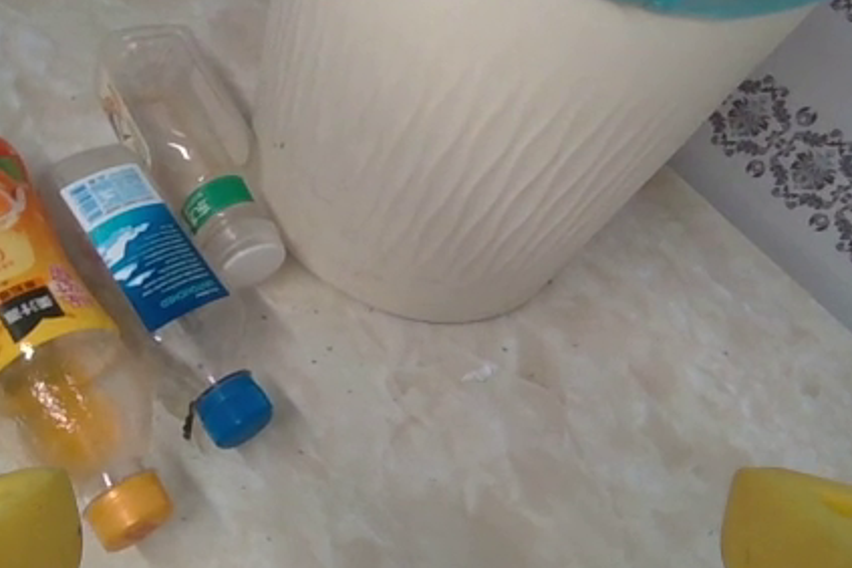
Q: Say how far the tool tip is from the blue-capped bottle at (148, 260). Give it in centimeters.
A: approximately 29.3 cm
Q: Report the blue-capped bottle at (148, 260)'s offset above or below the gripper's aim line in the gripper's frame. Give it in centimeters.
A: down by 10.7 cm
